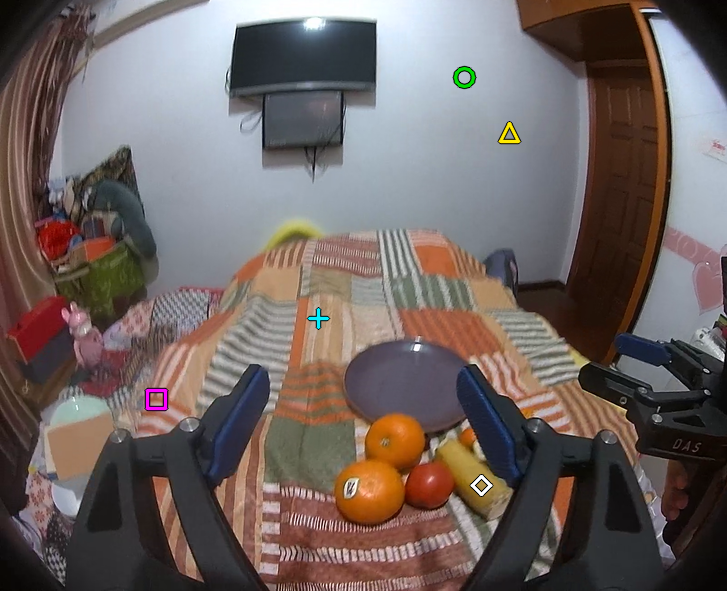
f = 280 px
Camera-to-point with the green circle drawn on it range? 1172 millimetres
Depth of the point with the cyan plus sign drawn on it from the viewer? 527 millimetres
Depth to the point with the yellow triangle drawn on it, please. 1364 millimetres
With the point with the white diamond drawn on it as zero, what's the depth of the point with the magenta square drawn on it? 84 millimetres
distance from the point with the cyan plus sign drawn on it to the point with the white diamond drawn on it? 405 millimetres
